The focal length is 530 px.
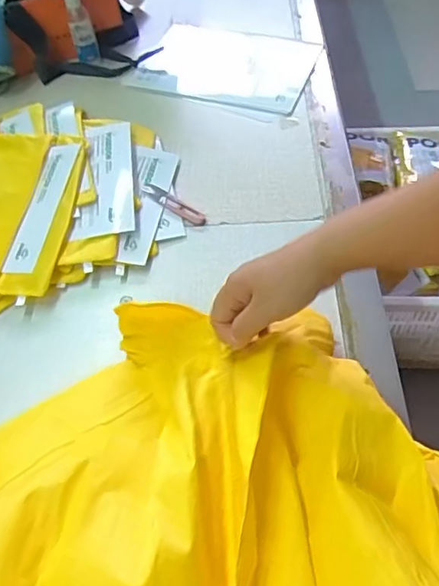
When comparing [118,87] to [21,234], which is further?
[118,87]

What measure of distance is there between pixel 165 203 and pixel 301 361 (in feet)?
1.08

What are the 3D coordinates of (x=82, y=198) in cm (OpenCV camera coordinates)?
(-18.0, -12.4, 68.9)

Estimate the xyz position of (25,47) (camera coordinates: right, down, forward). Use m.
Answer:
(-0.331, -0.419, 0.896)

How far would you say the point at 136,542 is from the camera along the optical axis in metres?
0.34

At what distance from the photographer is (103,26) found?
93.1 centimetres

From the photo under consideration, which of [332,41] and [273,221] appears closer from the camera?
[273,221]

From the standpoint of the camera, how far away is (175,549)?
0.34m

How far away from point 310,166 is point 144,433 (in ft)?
1.57

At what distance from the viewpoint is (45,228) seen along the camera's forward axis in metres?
0.67

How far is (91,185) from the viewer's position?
70.0 centimetres

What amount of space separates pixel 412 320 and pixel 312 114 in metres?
0.62

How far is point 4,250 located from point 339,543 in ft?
1.71

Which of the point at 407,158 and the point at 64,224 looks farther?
the point at 407,158

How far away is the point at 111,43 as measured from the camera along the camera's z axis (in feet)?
3.13

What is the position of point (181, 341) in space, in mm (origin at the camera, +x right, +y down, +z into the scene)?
(-35, 44, 481)

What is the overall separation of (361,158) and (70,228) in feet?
3.21

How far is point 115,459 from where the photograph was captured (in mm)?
395

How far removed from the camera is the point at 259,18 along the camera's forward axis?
1.54m

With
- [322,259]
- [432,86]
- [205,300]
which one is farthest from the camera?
[432,86]

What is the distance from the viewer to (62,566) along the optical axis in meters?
0.33

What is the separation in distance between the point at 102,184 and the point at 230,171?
18.1 centimetres

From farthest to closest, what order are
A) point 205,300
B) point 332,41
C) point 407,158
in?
point 332,41
point 407,158
point 205,300
